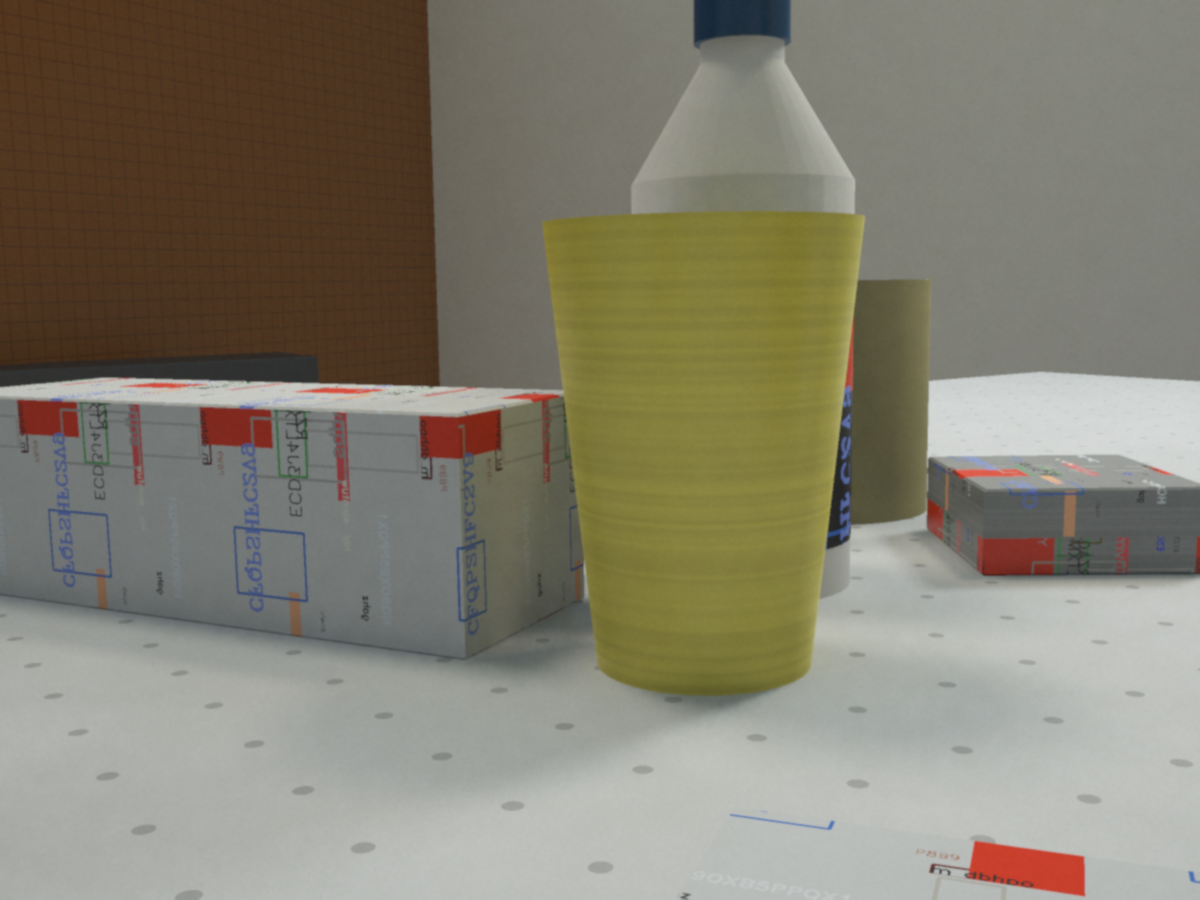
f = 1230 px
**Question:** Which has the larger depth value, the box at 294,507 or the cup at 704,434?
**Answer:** The box.

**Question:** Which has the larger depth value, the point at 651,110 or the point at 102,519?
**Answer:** The point at 651,110.

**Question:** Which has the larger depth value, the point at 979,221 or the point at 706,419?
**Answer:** The point at 979,221.

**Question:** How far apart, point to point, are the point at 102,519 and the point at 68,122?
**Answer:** 337 cm.

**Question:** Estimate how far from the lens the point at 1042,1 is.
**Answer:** 354 cm.

